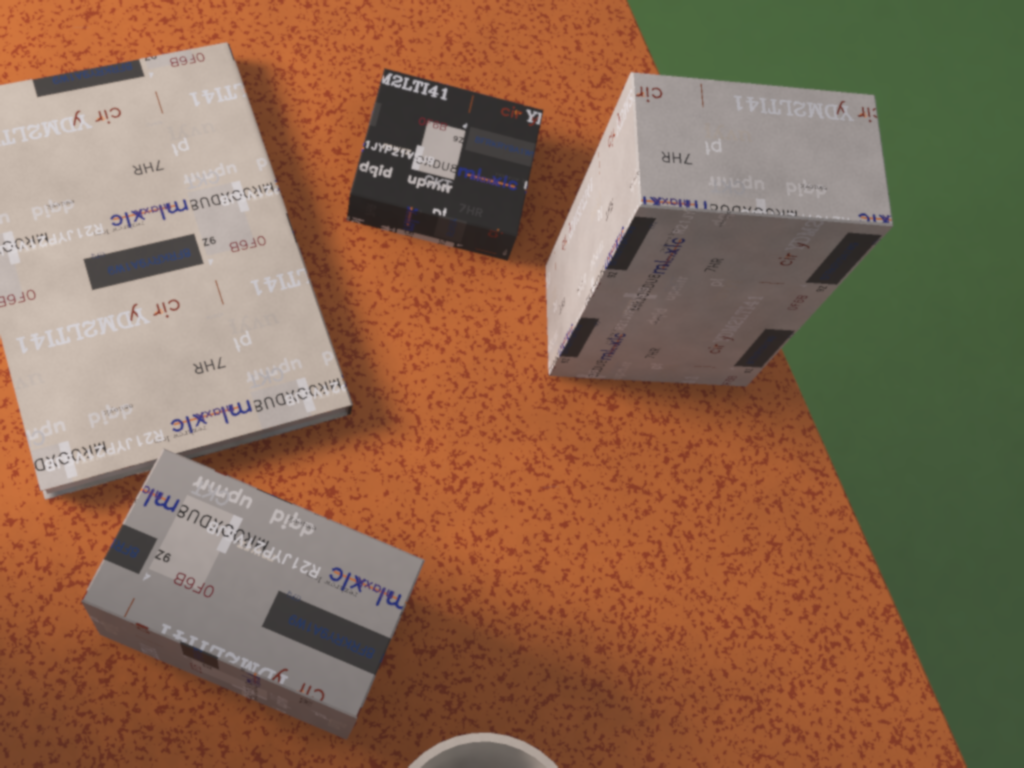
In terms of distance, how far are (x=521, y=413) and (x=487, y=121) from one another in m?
0.152

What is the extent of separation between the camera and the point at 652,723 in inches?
23.54

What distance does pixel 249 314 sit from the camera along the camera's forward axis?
24.54 inches

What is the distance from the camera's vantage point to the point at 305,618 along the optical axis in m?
0.521

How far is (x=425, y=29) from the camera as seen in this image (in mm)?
719

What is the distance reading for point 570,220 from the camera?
621mm

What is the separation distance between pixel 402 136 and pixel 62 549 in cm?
25.6

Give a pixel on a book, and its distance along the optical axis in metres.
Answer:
(151, 272), 0.622 metres

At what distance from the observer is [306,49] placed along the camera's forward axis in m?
0.700

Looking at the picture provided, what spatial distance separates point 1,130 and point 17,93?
22 millimetres

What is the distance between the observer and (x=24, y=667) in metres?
0.560

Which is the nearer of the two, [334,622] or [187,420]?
[334,622]

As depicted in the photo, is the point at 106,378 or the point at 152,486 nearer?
the point at 152,486

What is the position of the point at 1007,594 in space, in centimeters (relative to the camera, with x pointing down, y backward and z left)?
(24.6, -153.6, -58.0)

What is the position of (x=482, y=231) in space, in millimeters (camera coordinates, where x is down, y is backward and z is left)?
(-76, -650, 15)

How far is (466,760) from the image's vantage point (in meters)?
0.499

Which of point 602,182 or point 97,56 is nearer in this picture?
point 602,182

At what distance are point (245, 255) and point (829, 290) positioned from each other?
27.5cm
